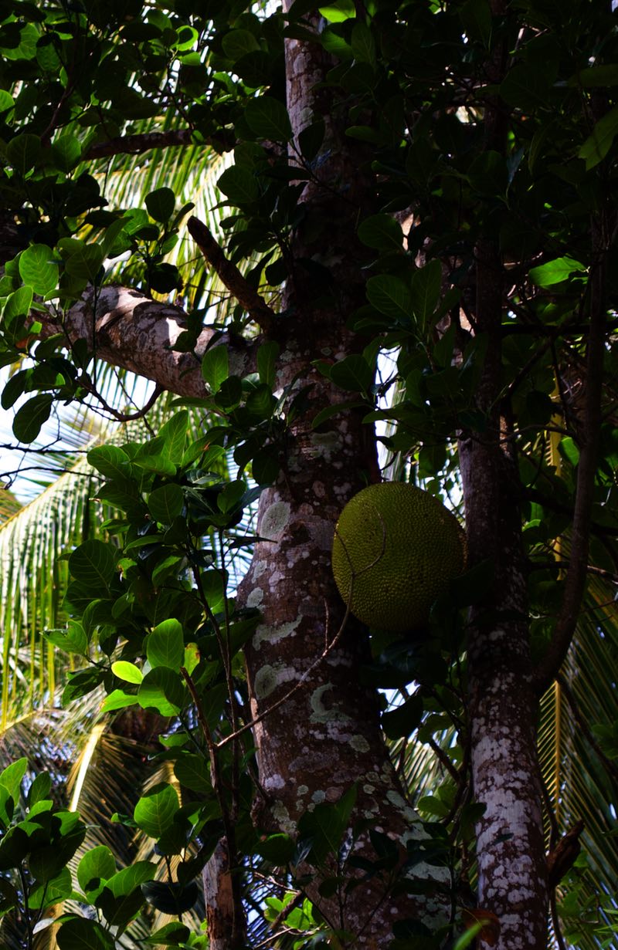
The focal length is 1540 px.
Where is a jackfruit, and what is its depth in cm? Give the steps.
Position in the image: (395, 554)
Opposite edges: (384, 630), (405, 485)
Apparent size = √((405 − 384)² + (630 − 485)²) = 147 px
Physical size ≈ 28.6 cm
Distance from the camera = focal length × physical size / apparent size = 1540 × 28.6 / 147 = 299.6 cm
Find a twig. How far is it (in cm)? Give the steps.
Position in the image: (231, 275)
Opposite edges: (189, 218), (271, 327)
Apparent size = √((271 − 189)² + (327 − 218)²) = 136 px
Physical size ≈ 29.4 cm
Distance from the camera = focal length × physical size / apparent size = 1540 × 29.4 / 136 = 332.9 cm
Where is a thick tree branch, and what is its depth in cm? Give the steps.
Position in the image: (584, 469)
Opposite edges: (542, 690), (602, 218)
Apparent size = √((602 − 542)² + (690 − 218)²) = 476 px
Physical size ≈ 88.7 cm
Distance from the camera = focal length × physical size / apparent size = 1540 × 88.7 / 476 = 287.0 cm
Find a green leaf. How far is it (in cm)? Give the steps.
Position in the image: (327, 826)
Opposite edges: (310, 855), (353, 786)
Apparent size = √((353 − 310)² + (855 − 786)²) = 81 px
Physical size ≈ 14.3 cm
Distance from the camera = focal length × physical size / apparent size = 1540 × 14.3 / 81 = 271.9 cm
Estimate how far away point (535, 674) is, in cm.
288.8
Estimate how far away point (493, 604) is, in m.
2.991
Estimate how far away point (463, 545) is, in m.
3.066
